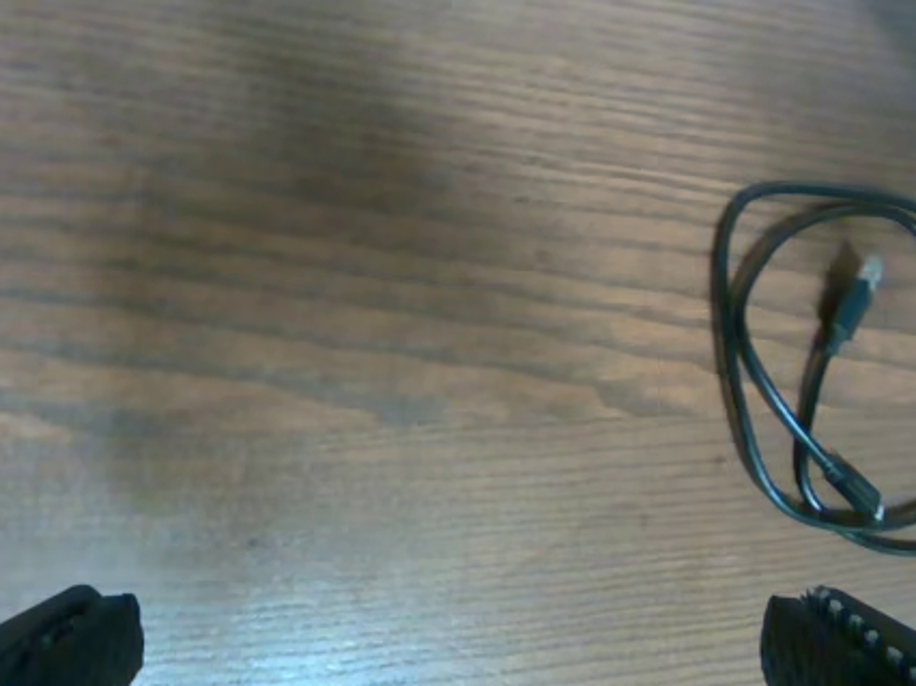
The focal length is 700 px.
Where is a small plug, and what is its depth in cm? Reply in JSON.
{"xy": [850, 308], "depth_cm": 27.2}
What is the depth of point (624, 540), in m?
0.243
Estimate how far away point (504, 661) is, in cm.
22.6
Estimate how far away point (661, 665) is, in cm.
24.2
